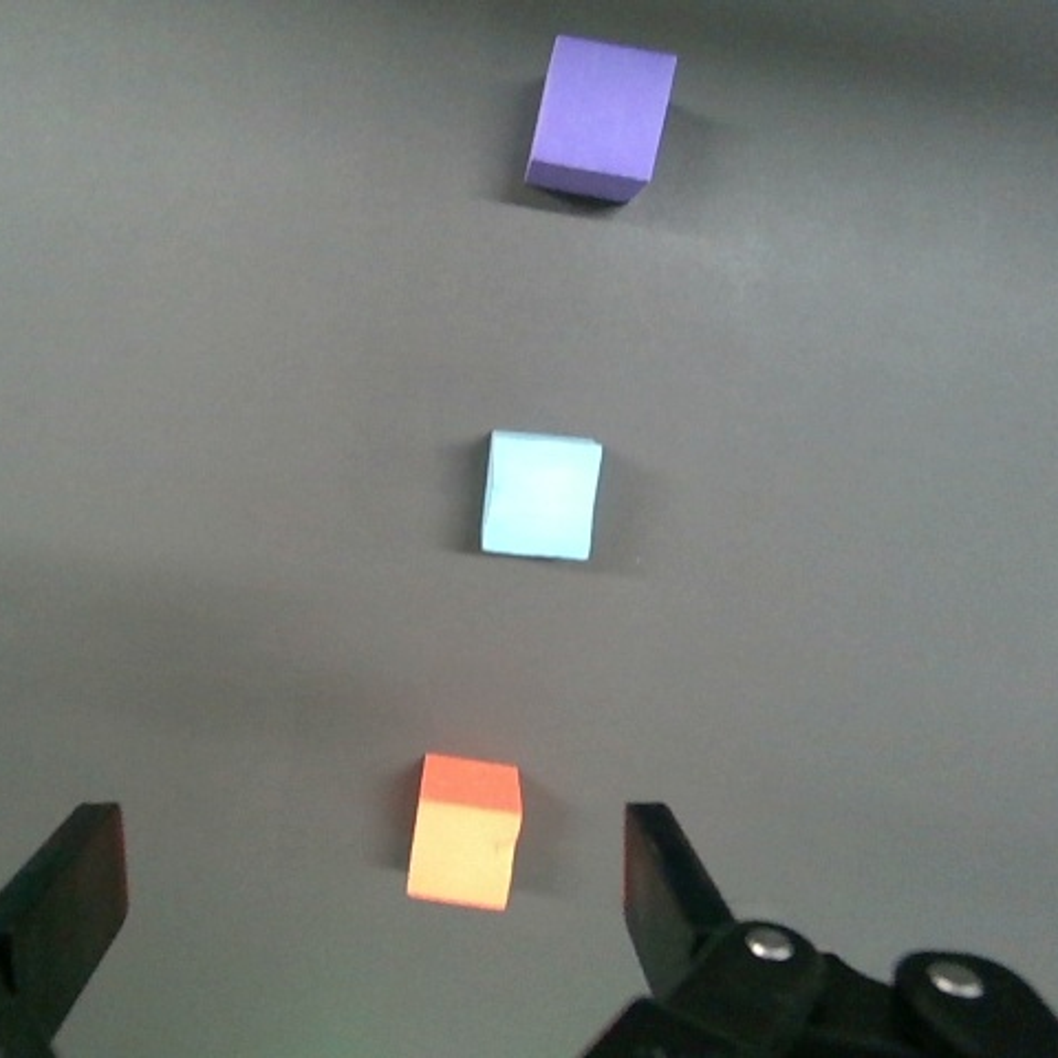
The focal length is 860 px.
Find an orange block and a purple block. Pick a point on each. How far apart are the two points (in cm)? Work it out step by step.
Orange block: pixel (468, 799), depth ≈ 50.1 cm
Purple block: pixel (607, 89), depth ≈ 41.9 cm
Offset in the image plane ≈ 38.1 cm
Depth offset = 50.1 − 41.9 = 8.2 cm
Distance = √(offset in the image plane² + depth offset²) = √(38.1² + 8.2²) = 39.0 cm
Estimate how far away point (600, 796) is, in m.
0.545
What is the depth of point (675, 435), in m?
0.503
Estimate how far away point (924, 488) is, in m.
0.498
